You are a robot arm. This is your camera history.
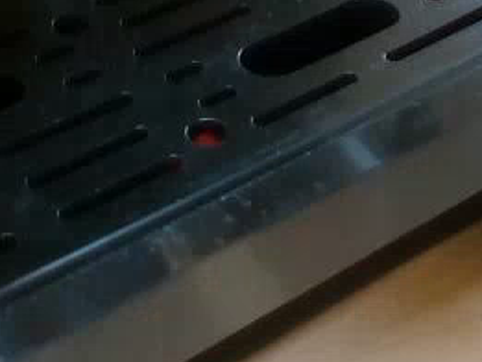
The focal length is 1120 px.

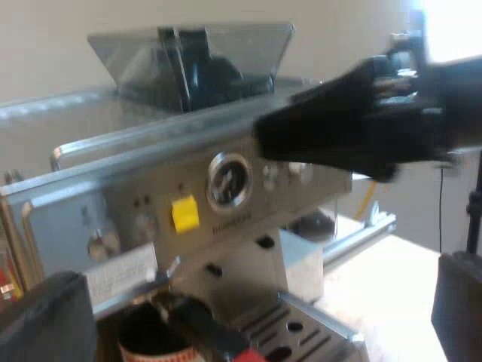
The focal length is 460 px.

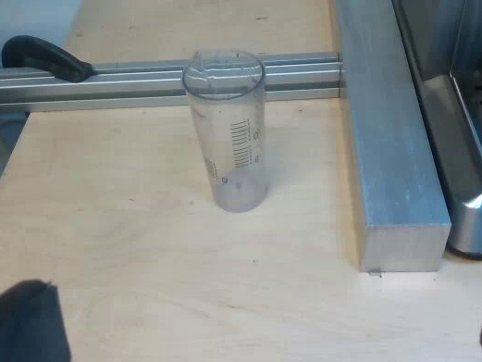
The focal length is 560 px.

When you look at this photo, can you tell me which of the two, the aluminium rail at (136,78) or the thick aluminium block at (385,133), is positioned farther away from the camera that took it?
aluminium rail
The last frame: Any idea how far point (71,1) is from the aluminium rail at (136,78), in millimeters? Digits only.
875
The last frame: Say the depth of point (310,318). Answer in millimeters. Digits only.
352
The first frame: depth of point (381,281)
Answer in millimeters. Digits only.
324
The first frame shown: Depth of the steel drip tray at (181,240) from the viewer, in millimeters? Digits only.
263
